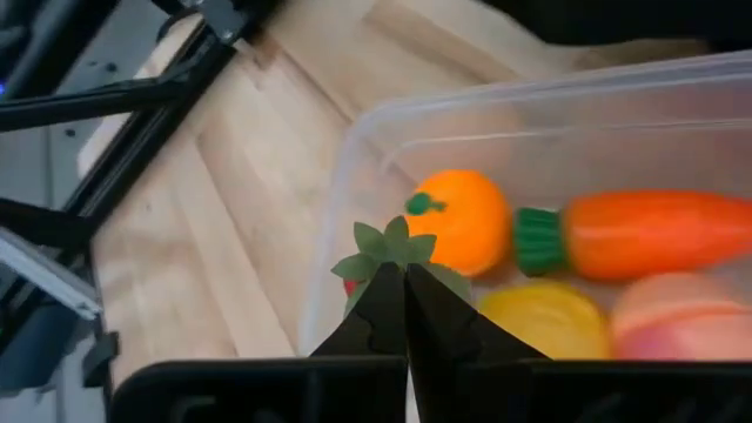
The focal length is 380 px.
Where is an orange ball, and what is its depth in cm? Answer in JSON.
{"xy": [458, 207], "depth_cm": 17.6}
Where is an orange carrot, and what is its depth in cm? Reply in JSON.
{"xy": [632, 234], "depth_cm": 14.6}
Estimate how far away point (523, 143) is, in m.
0.154
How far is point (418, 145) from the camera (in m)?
0.174
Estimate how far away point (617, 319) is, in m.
0.142
